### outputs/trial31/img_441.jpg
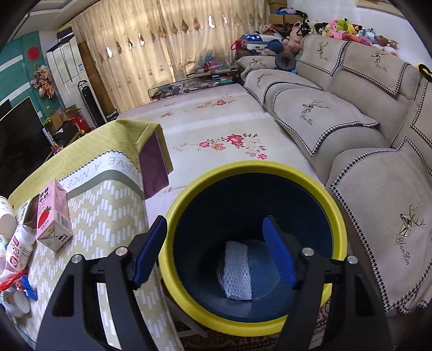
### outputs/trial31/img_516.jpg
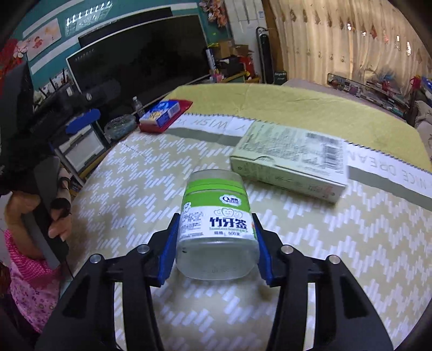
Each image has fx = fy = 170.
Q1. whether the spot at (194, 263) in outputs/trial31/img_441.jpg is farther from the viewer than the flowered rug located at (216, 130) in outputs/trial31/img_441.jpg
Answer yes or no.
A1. no

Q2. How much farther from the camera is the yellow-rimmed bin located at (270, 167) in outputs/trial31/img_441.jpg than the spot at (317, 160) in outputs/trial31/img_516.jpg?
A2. 0.10 m

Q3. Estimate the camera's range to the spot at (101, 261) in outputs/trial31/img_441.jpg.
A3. ~0.06 m

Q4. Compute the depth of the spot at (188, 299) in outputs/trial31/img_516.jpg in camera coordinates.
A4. ~0.11 m

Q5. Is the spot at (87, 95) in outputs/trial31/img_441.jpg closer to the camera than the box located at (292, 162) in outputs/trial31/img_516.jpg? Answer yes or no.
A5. no

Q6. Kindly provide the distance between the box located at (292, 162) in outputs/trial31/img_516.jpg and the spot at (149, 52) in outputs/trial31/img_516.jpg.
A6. ~1.75 m

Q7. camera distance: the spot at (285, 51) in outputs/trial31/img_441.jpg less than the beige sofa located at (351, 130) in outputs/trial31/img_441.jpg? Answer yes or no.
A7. no

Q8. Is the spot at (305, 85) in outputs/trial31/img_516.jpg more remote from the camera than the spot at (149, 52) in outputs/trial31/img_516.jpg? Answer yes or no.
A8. yes

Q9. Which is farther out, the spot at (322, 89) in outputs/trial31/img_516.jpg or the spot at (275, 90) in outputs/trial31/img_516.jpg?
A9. the spot at (322, 89) in outputs/trial31/img_516.jpg

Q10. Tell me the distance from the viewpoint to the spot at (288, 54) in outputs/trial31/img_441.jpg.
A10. ~1.37 m

